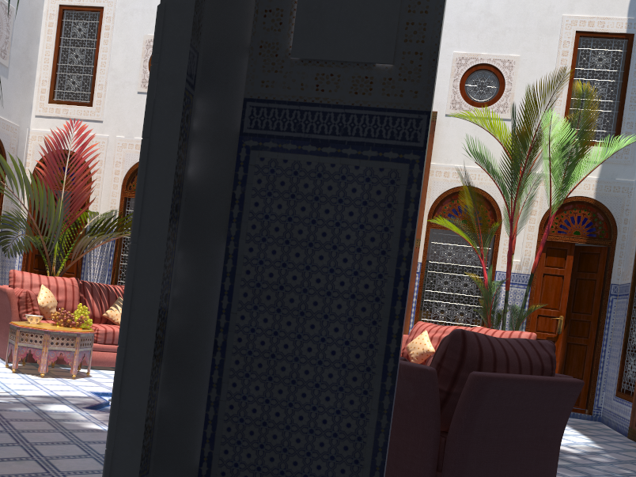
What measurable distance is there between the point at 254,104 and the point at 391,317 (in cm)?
64

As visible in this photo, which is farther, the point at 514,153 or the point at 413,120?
the point at 514,153

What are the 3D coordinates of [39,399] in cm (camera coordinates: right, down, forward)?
(-151, 87, 363)

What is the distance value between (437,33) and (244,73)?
1.60 feet

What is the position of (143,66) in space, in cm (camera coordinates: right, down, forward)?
(-169, -164, 687)

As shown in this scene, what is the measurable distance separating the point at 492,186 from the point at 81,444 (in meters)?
4.51

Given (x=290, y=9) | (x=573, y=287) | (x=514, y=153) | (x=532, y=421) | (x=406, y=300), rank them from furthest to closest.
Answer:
1. (x=573, y=287)
2. (x=514, y=153)
3. (x=532, y=421)
4. (x=290, y=9)
5. (x=406, y=300)

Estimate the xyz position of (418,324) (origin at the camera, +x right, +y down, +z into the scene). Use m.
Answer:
(0.79, 0.68, 5.47)

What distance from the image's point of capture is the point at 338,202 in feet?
5.73

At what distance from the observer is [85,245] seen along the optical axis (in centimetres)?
568

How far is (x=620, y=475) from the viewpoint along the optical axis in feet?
11.9

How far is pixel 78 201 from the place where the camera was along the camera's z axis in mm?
5861

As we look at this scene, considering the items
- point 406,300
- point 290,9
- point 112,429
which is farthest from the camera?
point 290,9

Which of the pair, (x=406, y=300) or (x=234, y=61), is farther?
(x=234, y=61)

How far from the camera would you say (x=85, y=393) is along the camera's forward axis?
401 centimetres

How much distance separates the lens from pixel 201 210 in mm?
1808

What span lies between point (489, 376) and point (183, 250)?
1.06 meters

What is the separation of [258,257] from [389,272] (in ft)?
1.09

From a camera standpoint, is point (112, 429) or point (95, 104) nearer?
point (112, 429)

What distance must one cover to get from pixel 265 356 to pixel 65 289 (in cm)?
421

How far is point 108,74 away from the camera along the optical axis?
22.7ft

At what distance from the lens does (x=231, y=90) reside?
1.83 metres

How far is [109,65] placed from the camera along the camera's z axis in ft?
22.8
